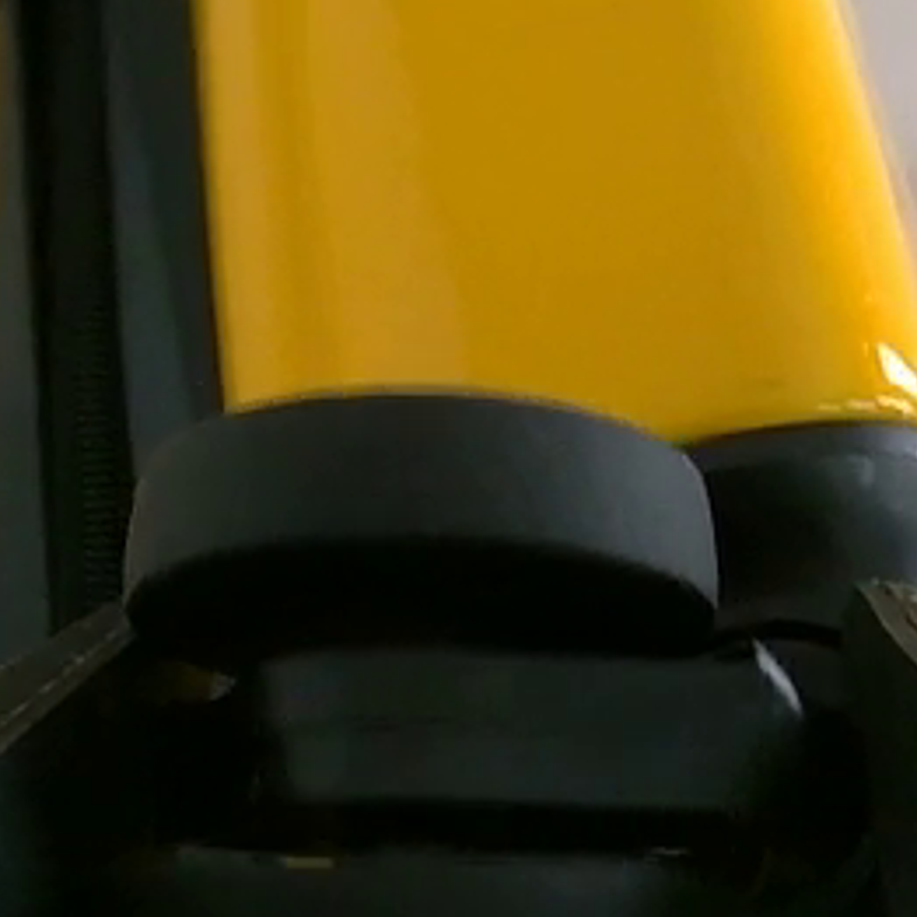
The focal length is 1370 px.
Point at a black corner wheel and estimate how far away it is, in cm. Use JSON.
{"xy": [421, 519], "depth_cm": 11.0}
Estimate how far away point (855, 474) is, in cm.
17.7
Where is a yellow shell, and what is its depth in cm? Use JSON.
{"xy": [467, 61], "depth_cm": 22.7}
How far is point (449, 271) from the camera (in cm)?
21.6
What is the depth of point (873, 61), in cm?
84.1
